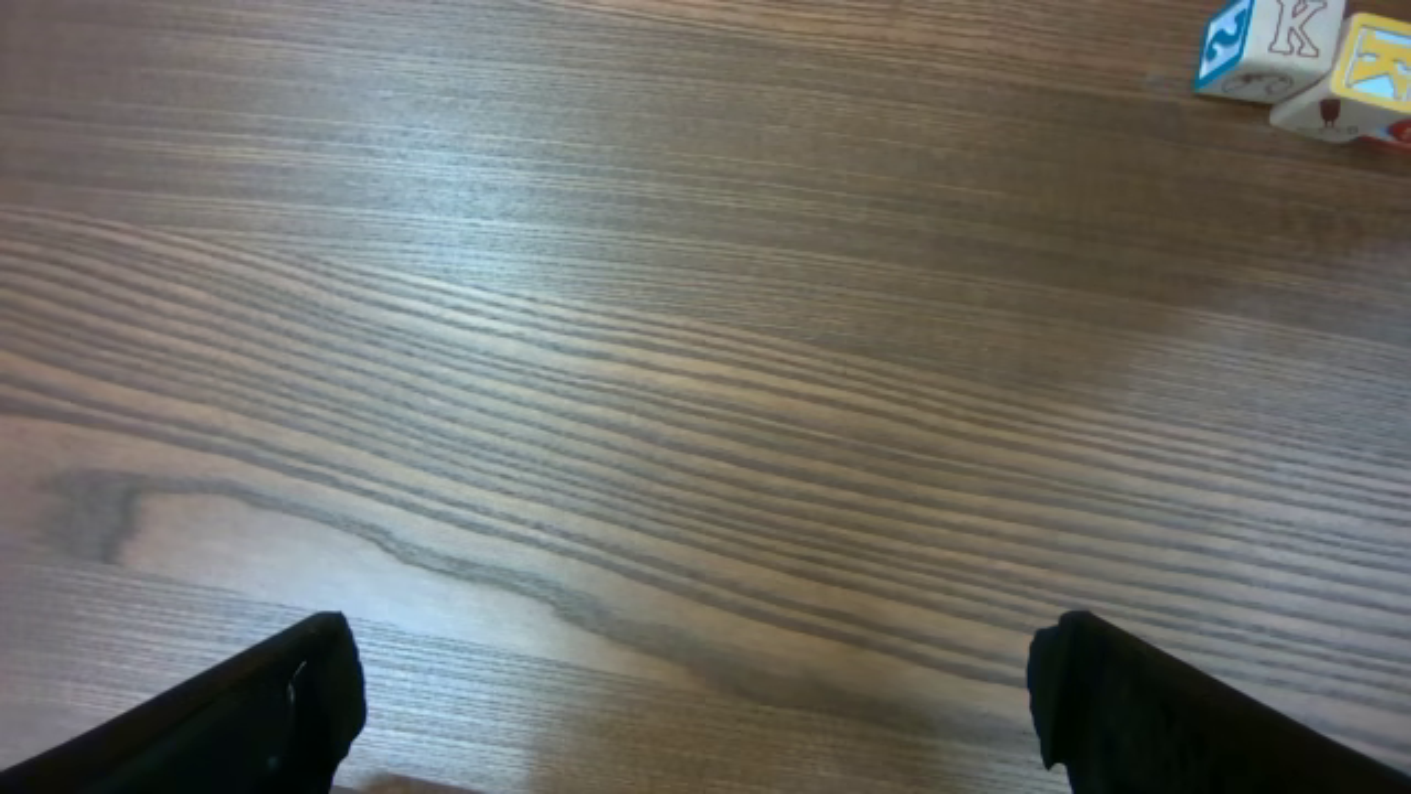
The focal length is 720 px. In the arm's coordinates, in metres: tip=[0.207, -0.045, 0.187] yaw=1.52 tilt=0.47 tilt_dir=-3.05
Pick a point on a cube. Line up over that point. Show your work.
Cube: pixel (1271, 36)
Spot straight below the gripper: (737, 486)
Error right in the picture ≈ 0.187 m
Error up in the picture ≈ 0.166 m
Picture right, in the arm's axes = (cos(yaw), sin(yaw)) = (cos(1.52), sin(1.52)) = (0.051, 0.999)
Picture up, in the arm's axes = (-sin(yaw), cos(yaw)) = (-0.999, 0.051)
Move = error right × picture right + error up × picture up = 0.187 × (0.051, 0.999) + 0.166 × (-0.999, 0.051) = (-0.156, 0.195) m
Target = tip + move = (0.207, -0.045) + (-0.156, 0.195) = (0.051, 0.150) m
Length of the move = √((-0.156)² + 0.195²) = 0.250 m
Lined up to begin with (within 0.02 m)? 0.250 ≥ 0.02, so no
